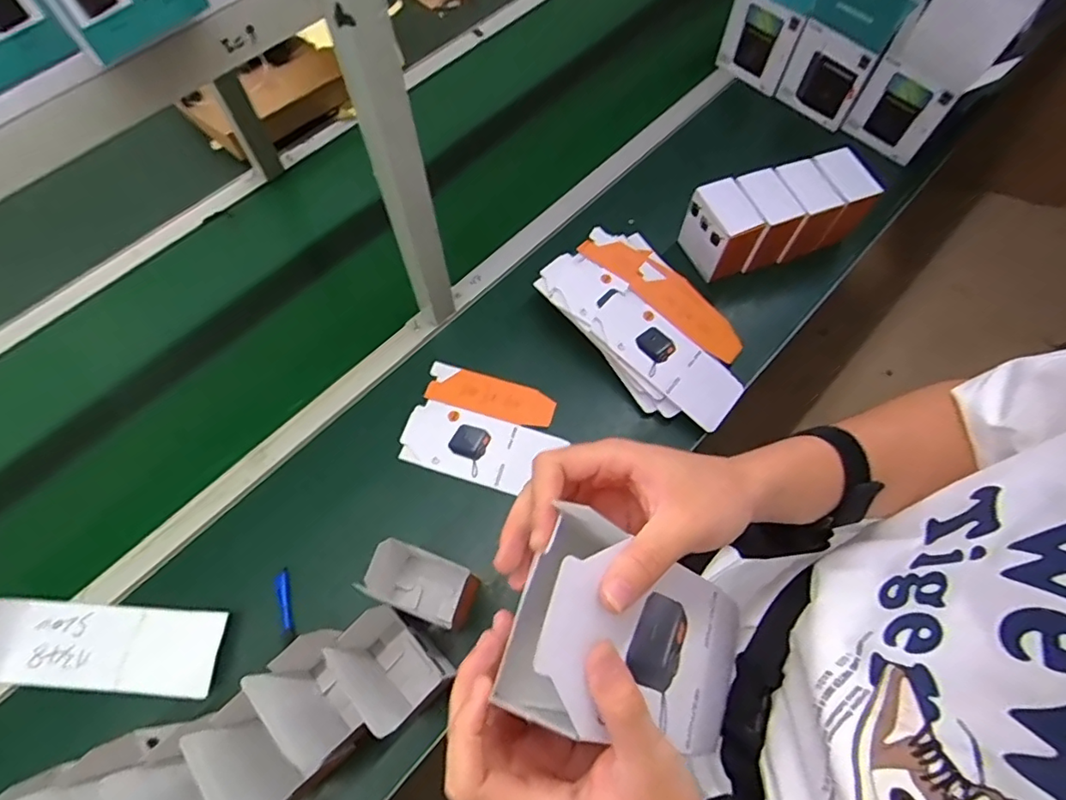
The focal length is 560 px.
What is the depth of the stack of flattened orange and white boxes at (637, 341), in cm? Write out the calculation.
Opposite edges: (579, 246), (726, 415)
True span ~ 32.8 cm
Apparent span = sqrt((726 - 579)**2 + (415 - 246)**2) = 224 px
Depth = focal length * true span / apparent span = 560 * 32.8 / 224 = 82.0 cm
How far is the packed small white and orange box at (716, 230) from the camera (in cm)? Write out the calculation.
Opposite edges: (692, 194), (743, 267)
True span ~ 13.7 cm
Apparent span = sqrt((743 - 692)**2 + (267 - 194)**2) = 89 px
Depth = focal length * true span / apparent span = 560 * 13.7 / 89 = 86.2 cm
